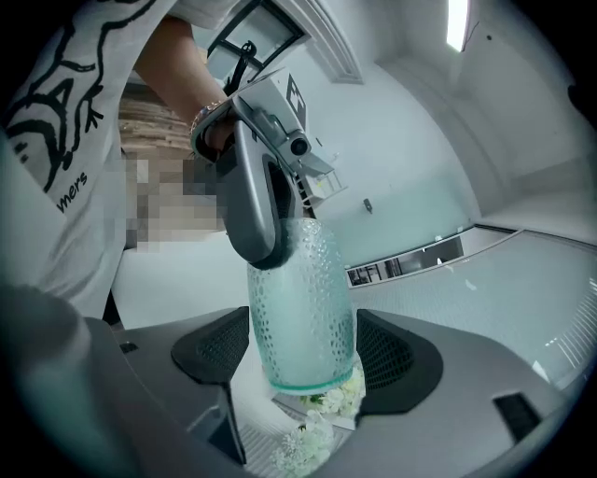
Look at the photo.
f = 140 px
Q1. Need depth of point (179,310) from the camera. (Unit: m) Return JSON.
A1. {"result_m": 0.29}

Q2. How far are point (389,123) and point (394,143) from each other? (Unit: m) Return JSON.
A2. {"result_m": 0.33}

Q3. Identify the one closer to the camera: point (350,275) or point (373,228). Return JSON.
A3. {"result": "point (373,228)"}

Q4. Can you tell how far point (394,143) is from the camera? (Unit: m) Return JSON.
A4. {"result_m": 1.53}

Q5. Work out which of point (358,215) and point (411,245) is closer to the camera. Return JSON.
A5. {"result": "point (411,245)"}

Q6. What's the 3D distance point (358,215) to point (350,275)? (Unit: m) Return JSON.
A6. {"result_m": 1.24}

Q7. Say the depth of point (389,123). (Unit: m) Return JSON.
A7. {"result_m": 1.49}

